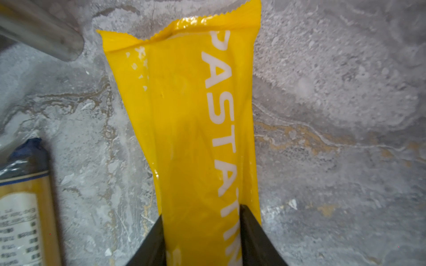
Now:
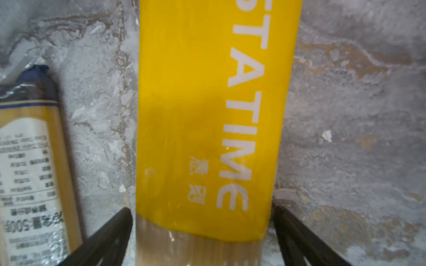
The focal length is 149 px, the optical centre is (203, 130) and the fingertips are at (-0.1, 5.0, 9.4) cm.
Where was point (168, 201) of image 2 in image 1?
out of view
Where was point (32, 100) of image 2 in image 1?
[23, 176]
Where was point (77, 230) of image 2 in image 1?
out of view
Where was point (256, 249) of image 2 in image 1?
out of view
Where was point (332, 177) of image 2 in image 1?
[301, 242]
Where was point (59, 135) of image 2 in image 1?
[48, 204]
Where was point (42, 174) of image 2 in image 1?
[28, 247]
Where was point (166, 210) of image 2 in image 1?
out of view
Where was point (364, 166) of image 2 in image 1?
[328, 232]
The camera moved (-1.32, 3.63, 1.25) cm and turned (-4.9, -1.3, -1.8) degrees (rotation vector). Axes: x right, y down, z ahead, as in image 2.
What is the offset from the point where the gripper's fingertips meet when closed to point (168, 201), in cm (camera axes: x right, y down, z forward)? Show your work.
Same point in image 1: out of view, so can't triangulate
Estimated depth ≈ 7.6 cm
Right of the camera ≈ -1.7 cm
Down from the camera ≈ 3.4 cm
From the fingertips = (right, down, depth) − fingertips = (-1.7, 3.4, 7.6) − (-0.1, 5.0, 9.4) = (-1.6, -1.6, -1.8) cm
If I closed now, would that point be between the fingertips? no
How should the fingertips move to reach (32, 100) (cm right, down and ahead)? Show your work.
Same point in image 1: (23, 176)
Lens distortion: small
Corrected for the turn = (23, 176) rotated by (4.9, 1.3, 1.8) degrees = (34, 156)
Disparity in y = 156 − 100 = 56 px
Pixels from centre = 156 − 130 = 26 px
Depth = (focal length × move down − pixels from centre × move ahead) ÷ disparity = (149 × 3.63 − 26 × 1.25) ÷ 56 = (540.87 − 32.5) ÷ 56 = 508.37 ÷ 56 = 9.1 cm
Right of the camera = (x − centre x) × depth ÷ focal length = (32 − 203) × 9.1 ÷ 149 = -10.4 cm
Down from the camera = (y − centre y) × depth ÷ focal length = (100 − 130) × 9.1 ÷ 149 = -1.8 cm
From the fingertips = (right, down, depth) − fingertips = (-10.4, -1.8, 9.1) − (-0.1, 5.0, 9.4) = (-10.3, -6.8, -0.3) cm
If I closed now, would that point be between the fingertips? no
